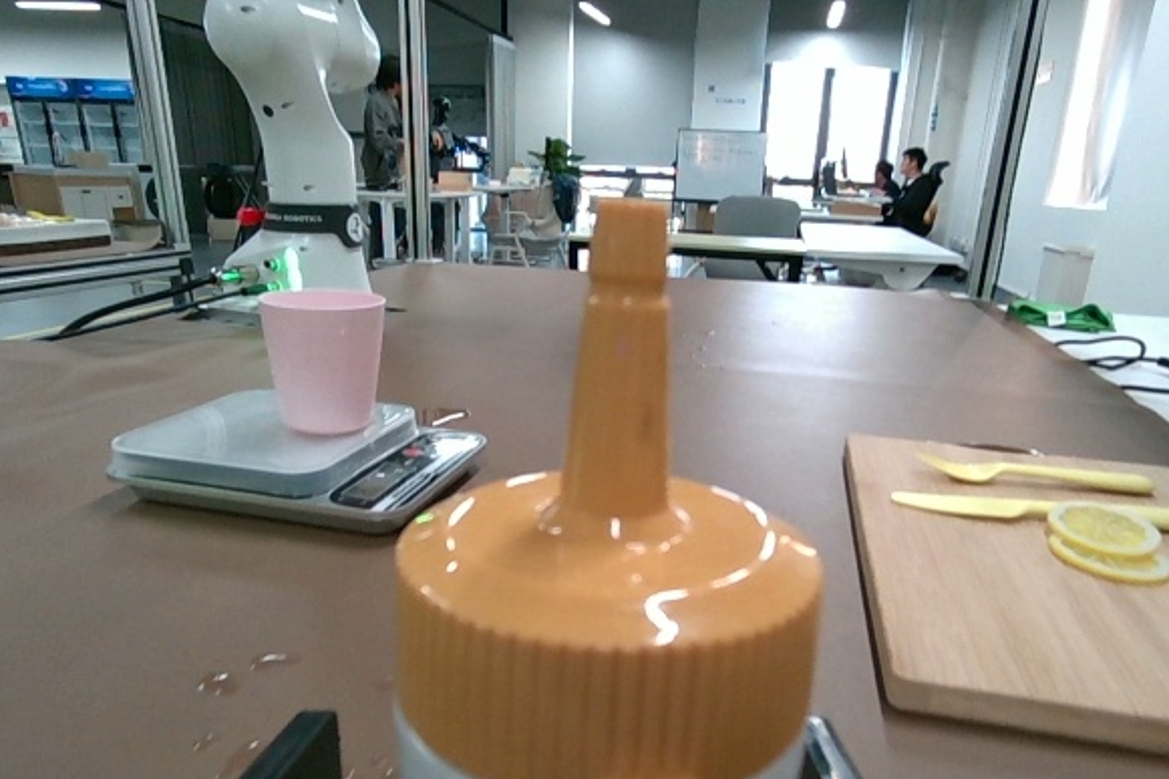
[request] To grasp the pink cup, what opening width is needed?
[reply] 0.064 metres
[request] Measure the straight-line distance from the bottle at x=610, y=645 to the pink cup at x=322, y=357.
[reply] 0.438 metres
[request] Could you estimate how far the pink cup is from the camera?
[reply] 0.471 metres
